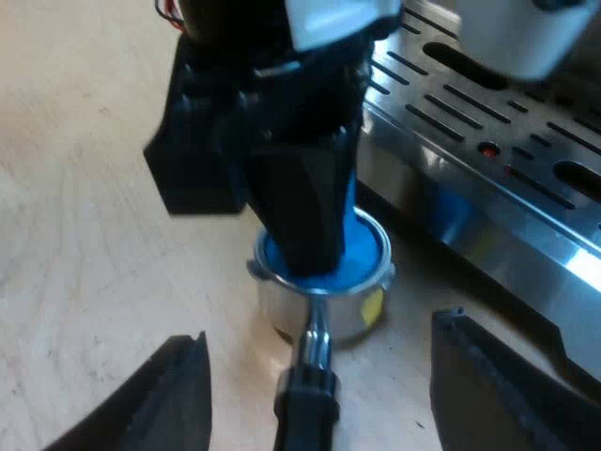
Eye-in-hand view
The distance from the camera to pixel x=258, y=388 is 25 centimeters.
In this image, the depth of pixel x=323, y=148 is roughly 17 centimeters.
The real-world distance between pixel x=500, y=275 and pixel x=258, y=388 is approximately 12 centimeters.
